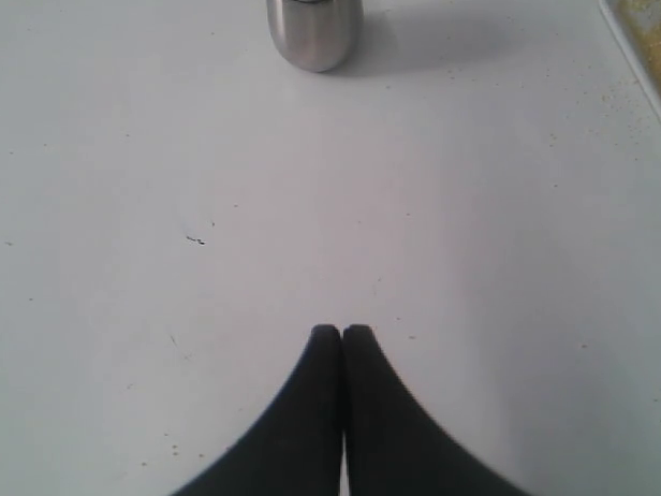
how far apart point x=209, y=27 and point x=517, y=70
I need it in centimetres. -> 26.3 centimetres.
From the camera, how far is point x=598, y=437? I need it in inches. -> 12.0 inches.
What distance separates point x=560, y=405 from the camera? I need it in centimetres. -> 31.3 centimetres.
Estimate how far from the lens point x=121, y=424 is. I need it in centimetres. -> 31.7 centimetres.
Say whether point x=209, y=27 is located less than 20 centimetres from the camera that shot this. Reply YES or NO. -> NO.
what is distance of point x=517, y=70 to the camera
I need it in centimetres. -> 42.3 centimetres.
